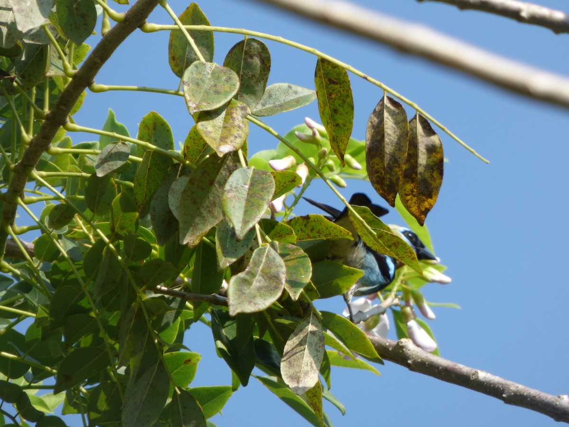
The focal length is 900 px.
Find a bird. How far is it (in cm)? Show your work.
Location: (366, 254)
Edges: (307, 197), (392, 281)
Size in pixels = sqrt((392 - 307)**2 + (281 - 197)**2) = 120 px
Actual size ~ 8.5 cm
Distance = focal length * actual size / size in pixels = 900 * 8.5 / 120 = 63.8 cm
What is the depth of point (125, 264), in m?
0.353
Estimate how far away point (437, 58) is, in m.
0.224
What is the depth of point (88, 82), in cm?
32.5
